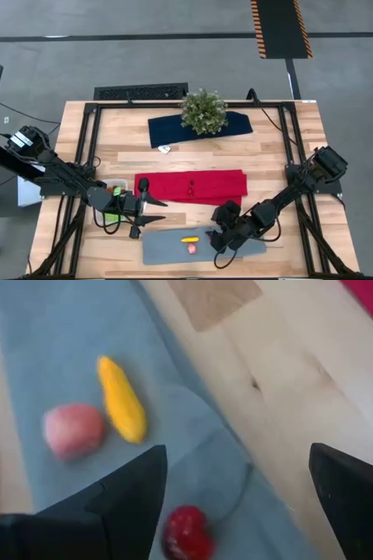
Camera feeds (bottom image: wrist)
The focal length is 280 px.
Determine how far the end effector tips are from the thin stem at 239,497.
1.0 inches.
